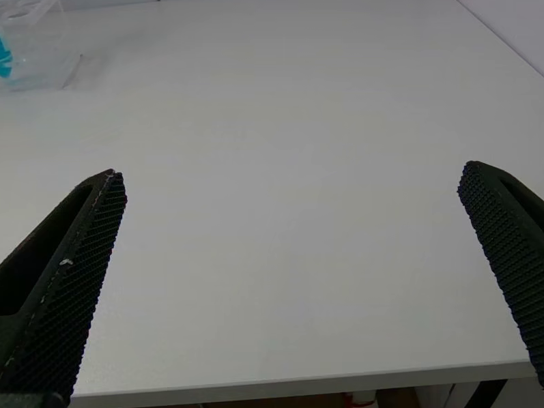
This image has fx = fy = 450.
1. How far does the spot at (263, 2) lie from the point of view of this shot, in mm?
approx. 715 mm
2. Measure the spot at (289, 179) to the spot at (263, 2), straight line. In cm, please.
approx. 46.0 cm
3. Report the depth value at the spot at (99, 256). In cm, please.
approx. 10.2 cm
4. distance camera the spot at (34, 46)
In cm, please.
approx. 51.2 cm
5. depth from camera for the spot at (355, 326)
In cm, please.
approx. 26.4 cm
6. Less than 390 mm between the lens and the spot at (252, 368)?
yes
